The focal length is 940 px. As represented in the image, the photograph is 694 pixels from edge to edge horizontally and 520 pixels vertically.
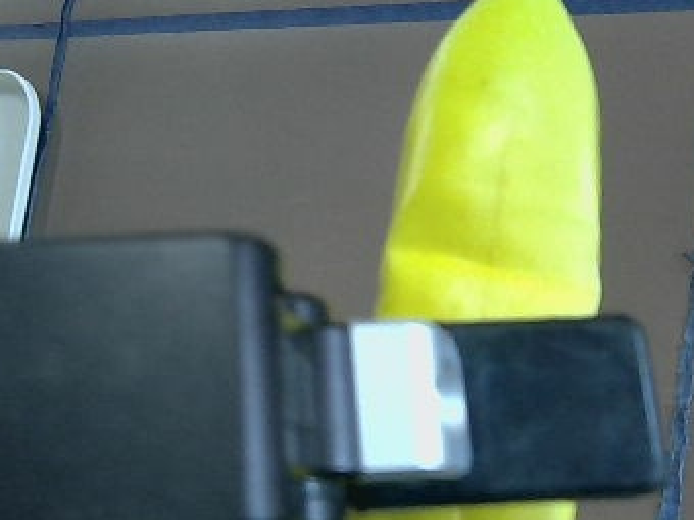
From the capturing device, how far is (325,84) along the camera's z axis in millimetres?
492

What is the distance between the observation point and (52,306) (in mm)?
98

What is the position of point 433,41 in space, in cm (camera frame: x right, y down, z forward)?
(4.2, -10.6, 46.4)

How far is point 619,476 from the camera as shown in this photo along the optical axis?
12.5 centimetres

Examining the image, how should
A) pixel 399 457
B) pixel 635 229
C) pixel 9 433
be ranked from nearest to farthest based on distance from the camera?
1. pixel 9 433
2. pixel 399 457
3. pixel 635 229

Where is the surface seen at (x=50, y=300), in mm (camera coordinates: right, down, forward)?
(-31, 4, 98)

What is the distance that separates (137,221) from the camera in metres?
0.544

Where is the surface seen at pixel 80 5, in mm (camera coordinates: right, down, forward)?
(-167, -160, 593)

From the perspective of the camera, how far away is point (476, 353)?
127mm

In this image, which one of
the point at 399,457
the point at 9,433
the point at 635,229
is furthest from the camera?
the point at 635,229

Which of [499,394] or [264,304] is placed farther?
[499,394]

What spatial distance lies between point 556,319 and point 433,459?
0.026 m

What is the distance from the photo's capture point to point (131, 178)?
551mm

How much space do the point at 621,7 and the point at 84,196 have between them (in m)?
0.323

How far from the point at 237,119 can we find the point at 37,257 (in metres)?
0.426

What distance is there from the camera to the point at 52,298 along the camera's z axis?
0.321 ft

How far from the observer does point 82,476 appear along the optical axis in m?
0.094

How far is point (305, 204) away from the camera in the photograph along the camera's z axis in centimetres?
48.7

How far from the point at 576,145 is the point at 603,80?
291 mm

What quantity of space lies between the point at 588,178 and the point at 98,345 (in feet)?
0.269

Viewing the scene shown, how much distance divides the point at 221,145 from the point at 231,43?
58 mm

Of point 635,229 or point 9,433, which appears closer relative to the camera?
point 9,433

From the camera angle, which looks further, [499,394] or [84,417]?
[499,394]
